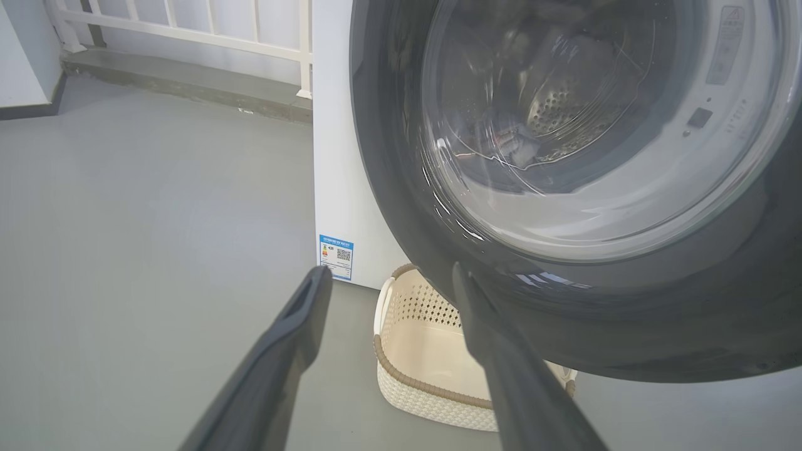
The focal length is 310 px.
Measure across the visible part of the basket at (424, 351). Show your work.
Actual span: about 22.5 cm
Edge pixels: (403, 266), (442, 422)
Span in pixels = sqrt((442 - 403)^2 + (422 - 266)^2) = 161 px
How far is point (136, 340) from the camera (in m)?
0.472
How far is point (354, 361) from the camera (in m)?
0.506
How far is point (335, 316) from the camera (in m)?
0.567
